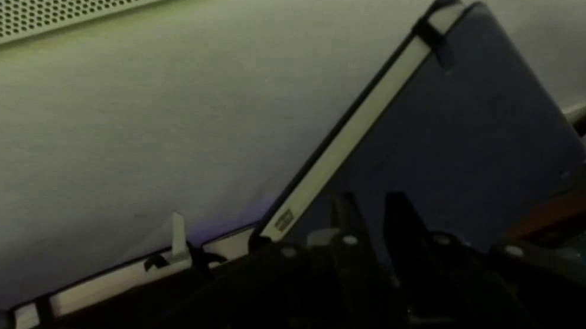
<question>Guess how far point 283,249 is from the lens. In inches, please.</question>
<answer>5 in</answer>
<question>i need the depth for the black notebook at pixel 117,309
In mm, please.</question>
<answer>226 mm</answer>
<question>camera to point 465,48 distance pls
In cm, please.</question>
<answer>17 cm</answer>
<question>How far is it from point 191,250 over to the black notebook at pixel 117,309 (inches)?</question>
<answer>2 in</answer>
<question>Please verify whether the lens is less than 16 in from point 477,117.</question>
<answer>Yes</answer>
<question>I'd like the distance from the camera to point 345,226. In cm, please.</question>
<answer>14 cm</answer>
